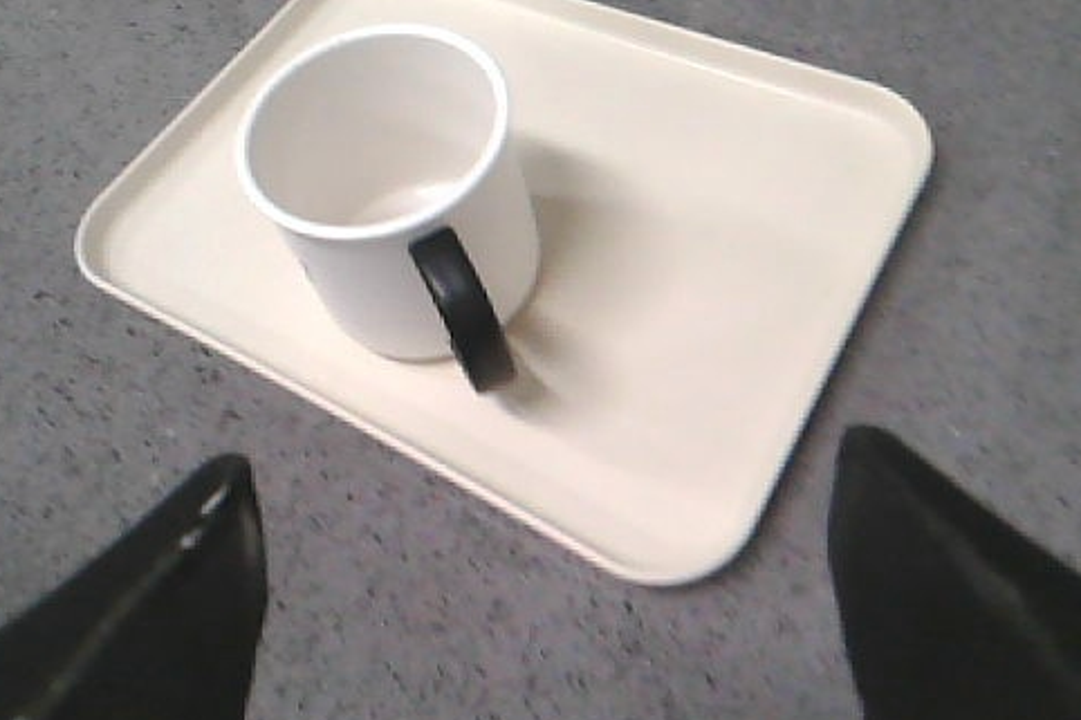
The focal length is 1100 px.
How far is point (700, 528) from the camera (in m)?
0.354
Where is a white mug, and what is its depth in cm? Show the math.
Location: (375, 158)
Opposite edges: (351, 31), (422, 358)
Size in the image = √((422 - 351)² + (358 - 31)²) = 335 px
Physical size ≈ 12.0 cm
Depth = focal length · physical size / size in the image = 1100 · 12.0 / 335 = 39.4 cm
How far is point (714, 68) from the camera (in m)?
0.476
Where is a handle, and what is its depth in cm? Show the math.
Location: (456, 288)
Opposite edges: (431, 235), (499, 386)
Size in the image = √((499 - 431)² + (386 - 235)²) = 166 px
Physical size ≈ 5.5 cm
Depth = focal length · physical size / size in the image = 1100 · 5.5 / 166 = 36.4 cm
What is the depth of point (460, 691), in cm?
33.9
